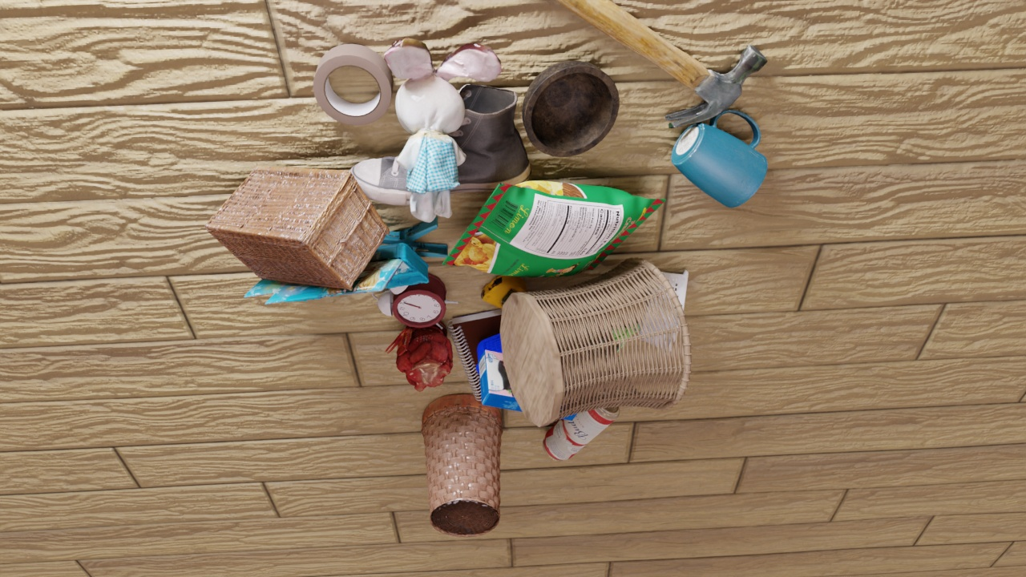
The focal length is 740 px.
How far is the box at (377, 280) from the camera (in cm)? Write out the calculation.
Edges: (244, 295), (427, 265)
True size: about 25.9 cm
Size in the image = sqrt((427 - 244)^2 + (295 - 265)^2) = 185 px
Distance from the camera = focal length * true size / size in the image = 740 * 25.9 / 185 = 103.6 cm
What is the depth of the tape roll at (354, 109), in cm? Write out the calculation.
Edges: (352, 44), (352, 125)
True size: about 9.9 cm
Size in the image = 125 - 44 = 81 px
Distance from the camera = focal length * true size / size in the image = 740 * 9.9 / 81 = 90.4 cm
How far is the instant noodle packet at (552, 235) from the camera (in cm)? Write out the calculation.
Edges: (444, 262), (662, 200)
True size: about 31.0 cm
Size in the image = sqrt((662 - 444)^2 + (262 - 200)^2) = 227 px
Distance from the camera = focal length * true size / size in the image = 740 * 31.0 / 227 = 101.1 cm
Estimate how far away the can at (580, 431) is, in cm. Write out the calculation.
Edges: (553, 459), (616, 407)
True size: about 15.1 cm
Size in the image = sqrt((616 - 553)^2 + (459 - 407)^2) = 82 px
Distance from the camera = focal length * true size / size in the image = 740 * 15.1 / 82 = 136.3 cm
